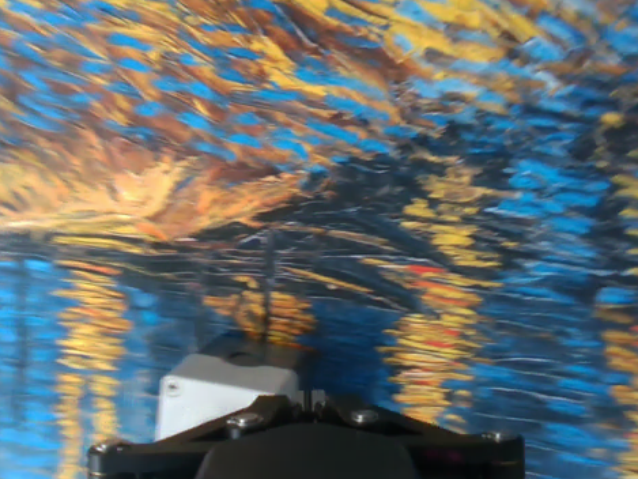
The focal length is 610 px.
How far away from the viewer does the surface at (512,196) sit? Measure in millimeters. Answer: 401 mm.
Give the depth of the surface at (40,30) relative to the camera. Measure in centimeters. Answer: 42.8 cm.
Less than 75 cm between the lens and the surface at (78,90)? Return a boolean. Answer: True
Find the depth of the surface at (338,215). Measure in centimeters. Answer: 41.9 cm.
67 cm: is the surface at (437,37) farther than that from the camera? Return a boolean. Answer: False
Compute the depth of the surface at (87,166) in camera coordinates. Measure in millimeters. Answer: 437 mm.
